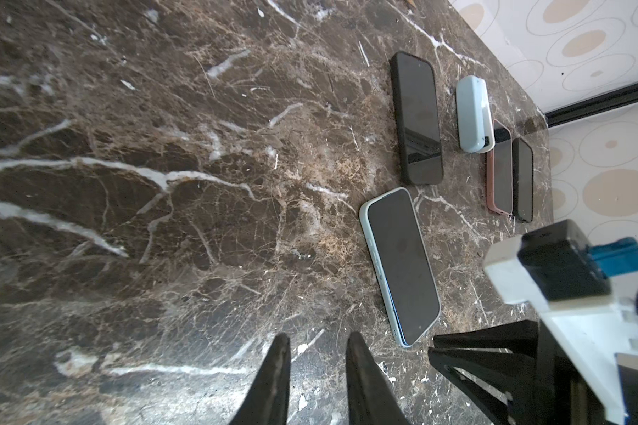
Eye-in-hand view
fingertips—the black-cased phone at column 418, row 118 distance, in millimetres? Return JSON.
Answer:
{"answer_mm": 283}
